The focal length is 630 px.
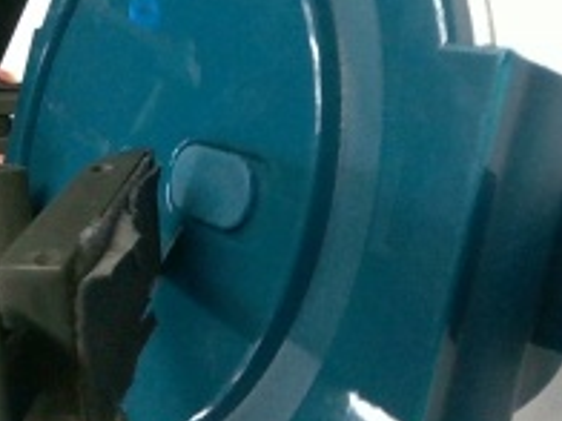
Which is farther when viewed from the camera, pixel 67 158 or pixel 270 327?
pixel 67 158

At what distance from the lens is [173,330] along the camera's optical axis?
3.94 inches

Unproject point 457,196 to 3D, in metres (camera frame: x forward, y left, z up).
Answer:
(0.064, -0.018, 0.002)

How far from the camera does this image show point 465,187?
0.209 feet

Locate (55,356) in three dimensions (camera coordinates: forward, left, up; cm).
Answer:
(6.7, 2.3, -1.5)

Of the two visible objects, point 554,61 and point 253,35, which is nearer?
point 253,35

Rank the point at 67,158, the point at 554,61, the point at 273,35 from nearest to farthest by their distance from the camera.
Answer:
the point at 273,35, the point at 554,61, the point at 67,158

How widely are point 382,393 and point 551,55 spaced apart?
105 millimetres

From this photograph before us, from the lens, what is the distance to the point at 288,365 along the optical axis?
3.30 inches

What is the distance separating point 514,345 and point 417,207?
0.020m

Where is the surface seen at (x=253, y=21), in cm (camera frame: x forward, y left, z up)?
(9.2, 0.4, 2.8)

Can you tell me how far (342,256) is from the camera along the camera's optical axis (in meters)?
0.078

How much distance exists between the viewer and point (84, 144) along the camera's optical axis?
0.500 feet

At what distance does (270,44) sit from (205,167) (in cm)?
2.1

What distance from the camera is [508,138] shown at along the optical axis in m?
0.063

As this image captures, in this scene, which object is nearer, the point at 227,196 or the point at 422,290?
the point at 422,290

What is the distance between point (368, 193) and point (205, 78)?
0.039 meters

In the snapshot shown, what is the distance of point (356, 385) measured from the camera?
2.94 inches

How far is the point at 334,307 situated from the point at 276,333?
0.010 metres

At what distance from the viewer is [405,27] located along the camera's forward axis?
0.232 feet

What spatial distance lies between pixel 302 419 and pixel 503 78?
0.048 metres

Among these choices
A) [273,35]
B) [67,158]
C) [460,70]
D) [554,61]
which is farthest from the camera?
[67,158]

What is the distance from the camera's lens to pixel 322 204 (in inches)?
3.14
